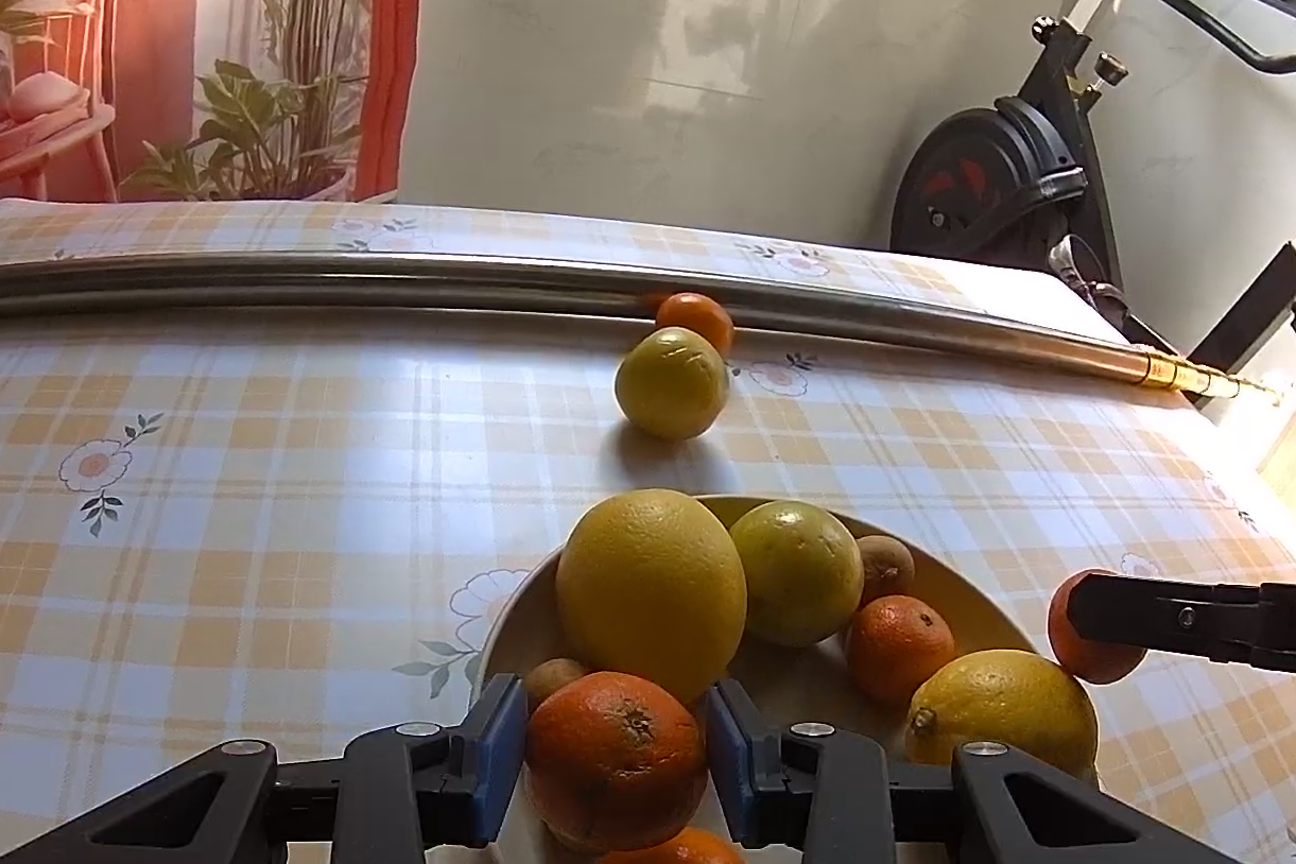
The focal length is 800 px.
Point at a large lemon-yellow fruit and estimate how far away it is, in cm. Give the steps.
Pixel: (646, 572)
Edges: (563, 551), (744, 622)
Size in pixels = √((744 - 563)² + (622 - 551)²) = 194 px
Actual size ≈ 5.4 cm
Distance = focal length · actual size / size in pixels = 800 · 5.4 / 194 = 22.3 cm
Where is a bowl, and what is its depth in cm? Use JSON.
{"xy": [794, 687], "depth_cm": 24.9}
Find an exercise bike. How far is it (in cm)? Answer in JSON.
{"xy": [1006, 184], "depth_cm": 113.6}
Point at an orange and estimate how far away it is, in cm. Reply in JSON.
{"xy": [617, 773], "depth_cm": 12.6}
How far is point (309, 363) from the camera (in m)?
0.34
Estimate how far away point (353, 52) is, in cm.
94.0
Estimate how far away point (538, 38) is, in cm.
122.0
